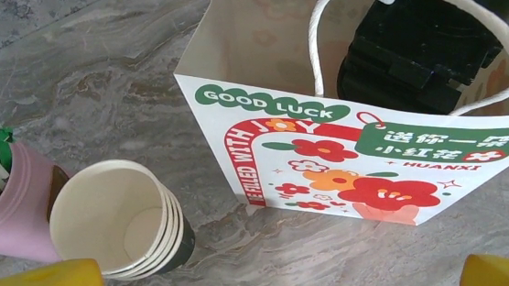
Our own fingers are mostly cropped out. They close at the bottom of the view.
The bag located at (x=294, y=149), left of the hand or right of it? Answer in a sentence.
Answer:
Horizontally, the bag located at (x=294, y=149) is offset from the gripper to the right.
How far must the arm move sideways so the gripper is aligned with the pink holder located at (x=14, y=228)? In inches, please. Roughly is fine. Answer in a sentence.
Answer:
The horizontal offset in the image from the tool tip to the pink holder located at (x=14, y=228) is 9 inches left.
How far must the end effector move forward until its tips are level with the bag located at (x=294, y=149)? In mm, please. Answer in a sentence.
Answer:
Depth-wise, along the approach, the bag located at (x=294, y=149) lies in front of the fingers by 167 millimeters.
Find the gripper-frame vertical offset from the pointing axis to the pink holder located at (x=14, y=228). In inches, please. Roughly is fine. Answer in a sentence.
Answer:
The gripper's vertical error to the pink holder located at (x=14, y=228), expressed in its own frame, is 5 inches down.
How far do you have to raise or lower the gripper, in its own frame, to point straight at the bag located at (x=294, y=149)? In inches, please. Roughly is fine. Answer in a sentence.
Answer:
For the arm to point straight at the bag located at (x=294, y=149), its up/down shift in the gripper frame is 2 inches down.
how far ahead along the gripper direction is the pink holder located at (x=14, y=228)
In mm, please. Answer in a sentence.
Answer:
The along-axis distance from the fingertips to the pink holder located at (x=14, y=228) works out to 174 millimeters.
